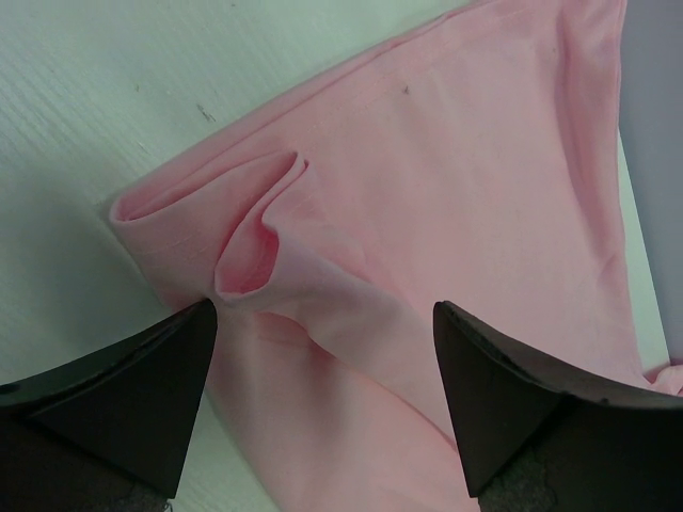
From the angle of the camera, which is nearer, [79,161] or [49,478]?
[49,478]

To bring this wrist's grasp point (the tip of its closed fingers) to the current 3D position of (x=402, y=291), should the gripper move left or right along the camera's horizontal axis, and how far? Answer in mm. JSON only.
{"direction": "right", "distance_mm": 37}

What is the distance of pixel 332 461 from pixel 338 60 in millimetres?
183

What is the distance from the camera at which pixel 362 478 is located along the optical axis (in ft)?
0.70

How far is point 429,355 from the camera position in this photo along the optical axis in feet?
0.68

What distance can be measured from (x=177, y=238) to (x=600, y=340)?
1.118ft

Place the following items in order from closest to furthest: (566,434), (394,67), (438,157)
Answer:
(566,434) < (394,67) < (438,157)

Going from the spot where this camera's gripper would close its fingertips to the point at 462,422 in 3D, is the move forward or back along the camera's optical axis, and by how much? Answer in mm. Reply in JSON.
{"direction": "back", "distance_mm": 34}

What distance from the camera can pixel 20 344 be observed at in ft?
0.42

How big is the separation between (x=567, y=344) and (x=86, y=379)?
1.056ft

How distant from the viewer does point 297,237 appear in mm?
168

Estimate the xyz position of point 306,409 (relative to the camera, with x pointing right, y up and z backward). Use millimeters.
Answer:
(-15, -67, -189)

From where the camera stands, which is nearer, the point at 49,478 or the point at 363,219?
the point at 49,478

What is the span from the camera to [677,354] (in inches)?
17.24

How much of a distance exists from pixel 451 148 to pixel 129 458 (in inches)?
7.61

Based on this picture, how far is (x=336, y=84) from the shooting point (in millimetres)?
175

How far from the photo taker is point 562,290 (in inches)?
11.71

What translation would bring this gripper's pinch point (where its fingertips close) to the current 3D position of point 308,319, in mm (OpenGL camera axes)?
(-7, -6, -14)

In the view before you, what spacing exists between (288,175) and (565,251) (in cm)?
21.9

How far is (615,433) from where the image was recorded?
51 mm

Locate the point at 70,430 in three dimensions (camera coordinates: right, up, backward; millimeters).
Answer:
(-45, -28, -70)

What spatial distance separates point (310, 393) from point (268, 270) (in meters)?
0.07

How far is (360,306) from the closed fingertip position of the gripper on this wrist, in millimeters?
22

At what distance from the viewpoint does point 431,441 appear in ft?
0.79

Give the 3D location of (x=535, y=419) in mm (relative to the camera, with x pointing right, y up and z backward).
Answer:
(34, -28, -72)

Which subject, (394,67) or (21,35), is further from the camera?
(394,67)

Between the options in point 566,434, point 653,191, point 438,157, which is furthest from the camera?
point 653,191
